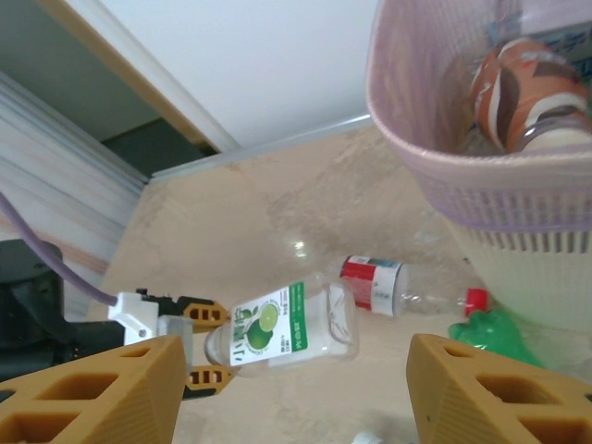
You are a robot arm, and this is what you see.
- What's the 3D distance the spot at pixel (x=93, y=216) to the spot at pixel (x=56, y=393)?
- 0.96 meters
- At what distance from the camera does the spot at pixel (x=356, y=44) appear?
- 0.62 meters
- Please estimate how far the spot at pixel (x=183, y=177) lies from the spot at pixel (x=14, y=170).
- 0.35 meters
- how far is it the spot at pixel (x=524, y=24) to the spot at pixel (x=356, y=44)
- 0.39 meters
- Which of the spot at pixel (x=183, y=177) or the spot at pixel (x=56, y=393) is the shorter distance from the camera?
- the spot at pixel (x=56, y=393)
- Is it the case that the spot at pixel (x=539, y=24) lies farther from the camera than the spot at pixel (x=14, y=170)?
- nope
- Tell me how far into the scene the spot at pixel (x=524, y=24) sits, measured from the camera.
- 0.26 meters
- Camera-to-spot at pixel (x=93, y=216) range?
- 0.91 meters
